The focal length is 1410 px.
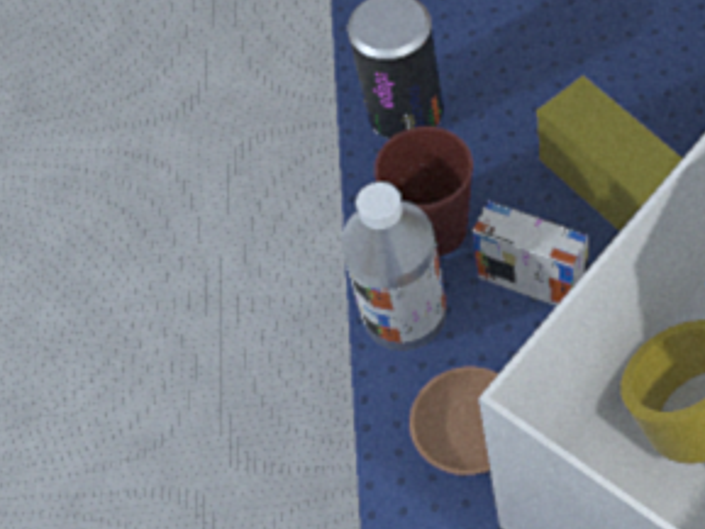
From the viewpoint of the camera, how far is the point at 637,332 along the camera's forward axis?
101.3 cm

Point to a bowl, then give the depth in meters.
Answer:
(452,420), 1.060 meters

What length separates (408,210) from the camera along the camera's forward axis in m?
1.003

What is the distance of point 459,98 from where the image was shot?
1.215 metres

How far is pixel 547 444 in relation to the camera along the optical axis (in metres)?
0.807

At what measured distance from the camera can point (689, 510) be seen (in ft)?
3.270

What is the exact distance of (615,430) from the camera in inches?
40.80

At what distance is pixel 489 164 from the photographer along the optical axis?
117.6 centimetres

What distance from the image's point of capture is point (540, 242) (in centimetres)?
104.7
